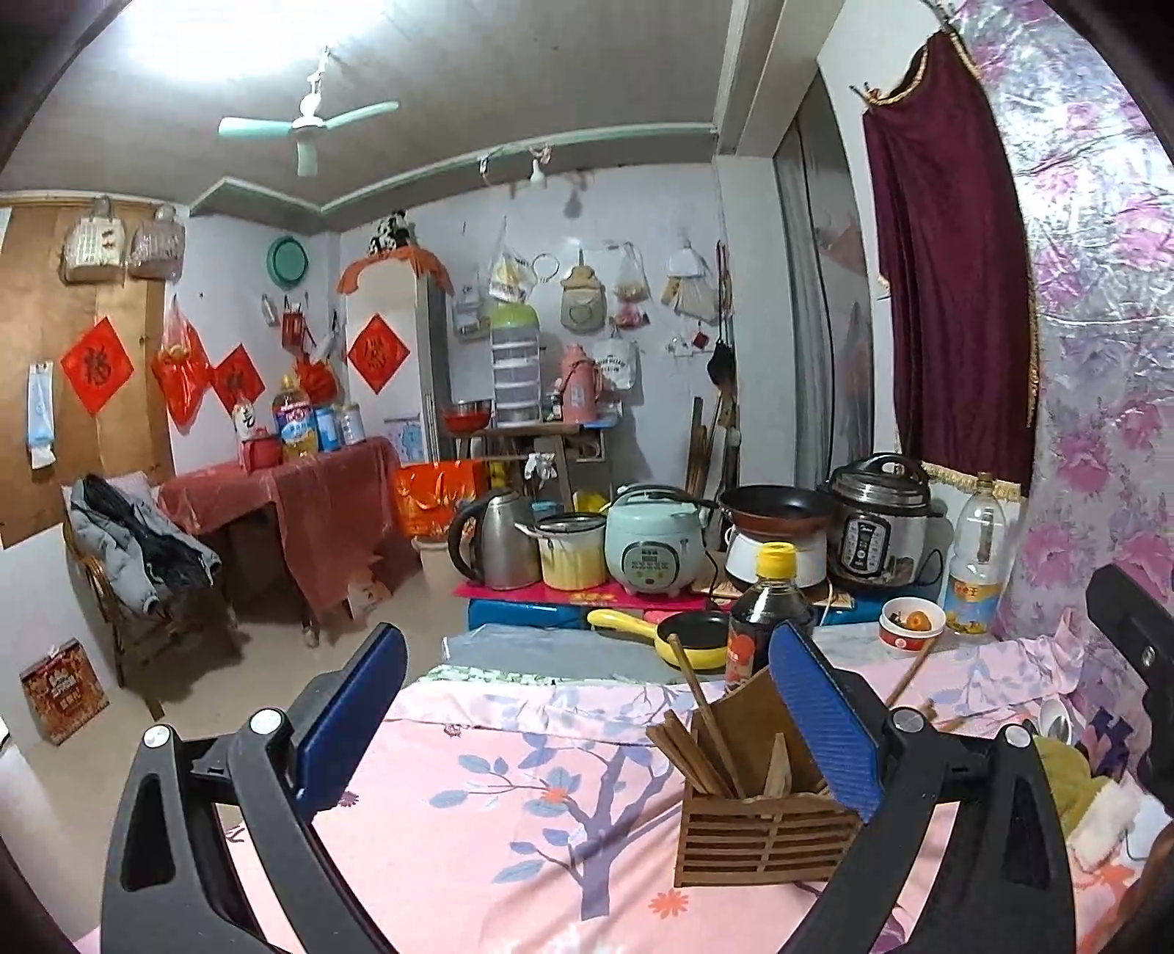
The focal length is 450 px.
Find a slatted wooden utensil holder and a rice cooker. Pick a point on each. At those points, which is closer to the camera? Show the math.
Slatted wooden utensil holder: pixel (760, 839), depth ~ 24.6 cm
Rice cooker: pixel (654, 544), depth ~ 89.2 cm
Compare the depths: 24.6 < 89.2
Closer: slatted wooden utensil holder
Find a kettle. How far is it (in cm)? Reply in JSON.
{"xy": [503, 558], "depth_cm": 102.6}
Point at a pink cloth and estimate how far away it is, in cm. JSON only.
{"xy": [332, 501], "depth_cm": 161.3}
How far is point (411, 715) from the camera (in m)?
0.526
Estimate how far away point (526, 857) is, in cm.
30.4
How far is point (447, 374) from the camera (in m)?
2.479
